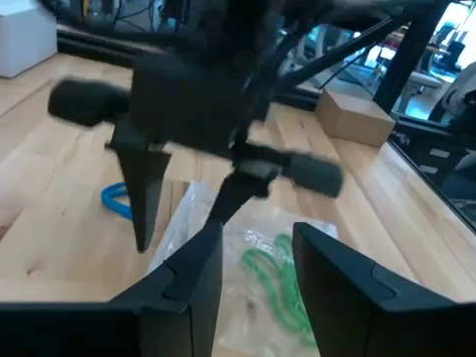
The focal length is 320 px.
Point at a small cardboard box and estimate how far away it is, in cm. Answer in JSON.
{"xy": [356, 122], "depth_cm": 54.9}
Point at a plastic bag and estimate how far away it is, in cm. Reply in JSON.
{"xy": [252, 331], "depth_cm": 21.9}
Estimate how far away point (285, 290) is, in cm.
25.6
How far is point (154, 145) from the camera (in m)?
0.203
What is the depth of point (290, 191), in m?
0.380
